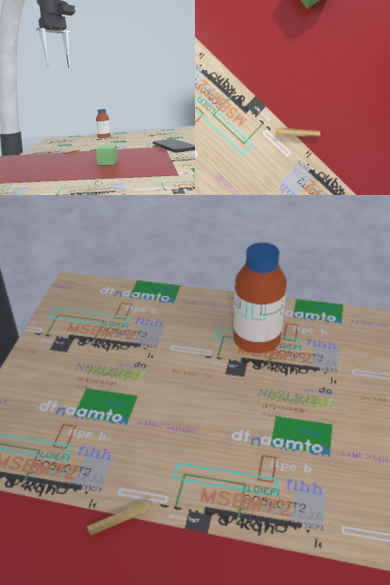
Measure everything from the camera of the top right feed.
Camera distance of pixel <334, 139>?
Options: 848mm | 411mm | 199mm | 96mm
411mm
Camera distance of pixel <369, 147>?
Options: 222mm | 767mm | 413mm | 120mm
413mm
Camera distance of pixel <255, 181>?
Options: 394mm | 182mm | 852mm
394mm
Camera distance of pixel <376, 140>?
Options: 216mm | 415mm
415mm
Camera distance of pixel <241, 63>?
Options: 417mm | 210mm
417mm
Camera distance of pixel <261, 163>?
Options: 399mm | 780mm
399mm
